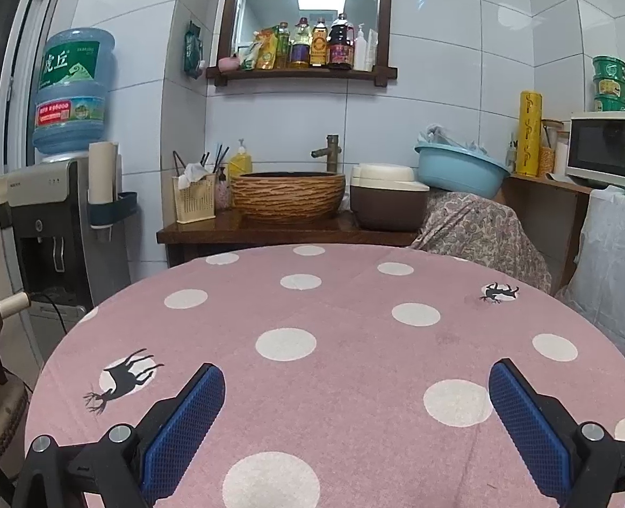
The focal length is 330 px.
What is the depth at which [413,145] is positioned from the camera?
1.280 meters

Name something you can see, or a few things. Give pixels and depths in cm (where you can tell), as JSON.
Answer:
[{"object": "woven-pattern basin sink", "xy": [288, 193], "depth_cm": 93.1}, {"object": "light blue plastic basin", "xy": [457, 170], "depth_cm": 94.7}, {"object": "dark wooden counter", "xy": [248, 231], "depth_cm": 93.7}, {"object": "wooden-framed mirror shelf", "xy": [307, 24]}, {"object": "white microwave", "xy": [619, 148], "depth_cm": 62.1}, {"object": "brass tap", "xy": [329, 151], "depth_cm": 120.9}]

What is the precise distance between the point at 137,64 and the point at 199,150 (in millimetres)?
472

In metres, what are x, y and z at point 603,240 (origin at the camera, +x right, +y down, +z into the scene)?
(0.753, -0.048, 0.614)

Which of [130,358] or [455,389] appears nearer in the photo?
[455,389]

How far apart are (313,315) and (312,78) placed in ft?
3.660

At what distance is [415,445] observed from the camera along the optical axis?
219mm

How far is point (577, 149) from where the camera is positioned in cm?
83.2

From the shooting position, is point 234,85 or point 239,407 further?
point 234,85

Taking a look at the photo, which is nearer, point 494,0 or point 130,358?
point 130,358

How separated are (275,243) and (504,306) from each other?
0.646 meters

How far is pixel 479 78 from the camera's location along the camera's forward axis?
1.174m

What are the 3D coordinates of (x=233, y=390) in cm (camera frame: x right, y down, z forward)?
(-7.8, 12.7, 28.9)

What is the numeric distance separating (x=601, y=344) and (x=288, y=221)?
0.842 meters

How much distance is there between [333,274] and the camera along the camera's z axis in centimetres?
58.4

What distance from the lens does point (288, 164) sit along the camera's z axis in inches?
51.98

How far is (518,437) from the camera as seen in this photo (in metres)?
0.072

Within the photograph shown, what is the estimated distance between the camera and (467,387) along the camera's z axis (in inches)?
11.04
